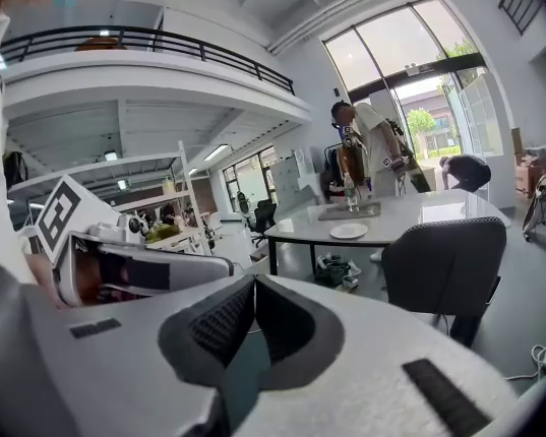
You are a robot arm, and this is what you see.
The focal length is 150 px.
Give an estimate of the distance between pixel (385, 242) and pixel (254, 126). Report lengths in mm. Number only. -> 4079
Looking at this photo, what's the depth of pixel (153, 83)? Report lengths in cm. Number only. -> 94.2
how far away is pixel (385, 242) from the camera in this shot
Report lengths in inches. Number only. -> 19.0
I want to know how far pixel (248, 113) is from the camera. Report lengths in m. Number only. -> 2.774
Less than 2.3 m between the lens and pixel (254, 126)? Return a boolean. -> False
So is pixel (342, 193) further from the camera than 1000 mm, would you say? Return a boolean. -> True
